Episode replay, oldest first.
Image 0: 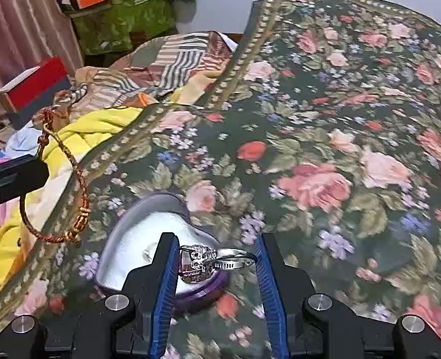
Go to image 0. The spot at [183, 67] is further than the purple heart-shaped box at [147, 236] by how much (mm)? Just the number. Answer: 753
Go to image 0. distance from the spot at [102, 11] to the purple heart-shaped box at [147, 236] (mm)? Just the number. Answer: 1493
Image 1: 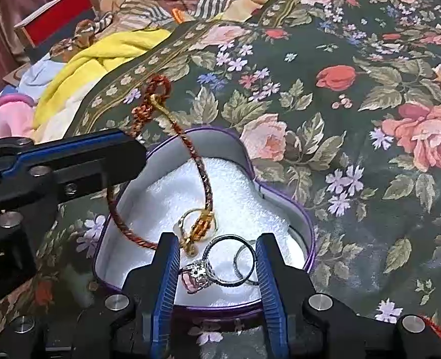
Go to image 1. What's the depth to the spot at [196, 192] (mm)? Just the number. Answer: 161
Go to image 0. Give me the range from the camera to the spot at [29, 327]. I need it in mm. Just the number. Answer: 63
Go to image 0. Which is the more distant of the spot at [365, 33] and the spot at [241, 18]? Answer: spot at [241, 18]
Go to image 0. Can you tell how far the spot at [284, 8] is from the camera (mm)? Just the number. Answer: 616
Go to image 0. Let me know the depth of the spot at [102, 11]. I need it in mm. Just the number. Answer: 1329
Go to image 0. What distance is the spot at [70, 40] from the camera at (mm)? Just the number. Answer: 1536
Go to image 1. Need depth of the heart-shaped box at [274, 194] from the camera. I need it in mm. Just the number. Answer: 148
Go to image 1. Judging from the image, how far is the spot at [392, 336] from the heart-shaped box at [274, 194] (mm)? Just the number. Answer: 91
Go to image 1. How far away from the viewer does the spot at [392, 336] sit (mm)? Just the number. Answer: 67
